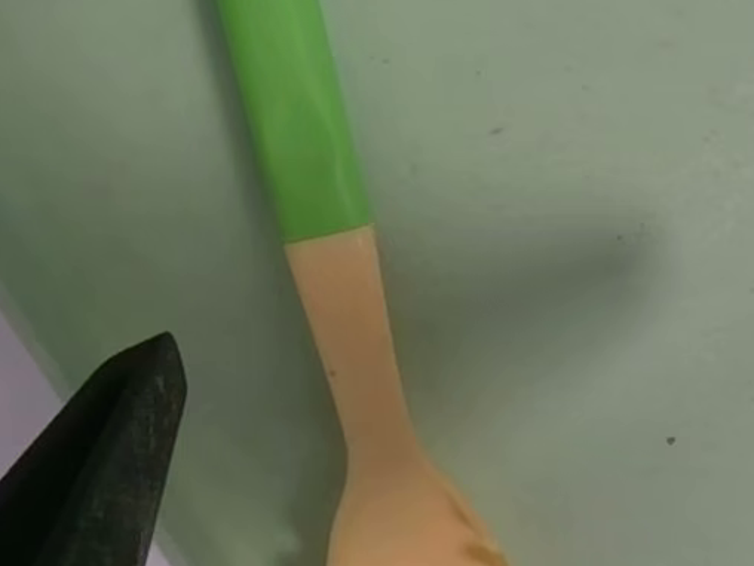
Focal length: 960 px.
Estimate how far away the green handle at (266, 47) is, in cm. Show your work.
Real size ≈ 1.4 cm
Edges: (231, 56), (325, 34)
Size in pixels = sqrt((325 - 231)^2 + (56 - 34)^2) = 97 px
Depth = focal length * real size / size in pixels = 960 * 1.4 / 97 = 13.9 cm
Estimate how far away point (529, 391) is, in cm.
17.0
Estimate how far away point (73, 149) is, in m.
0.150
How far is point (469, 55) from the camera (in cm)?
15.1
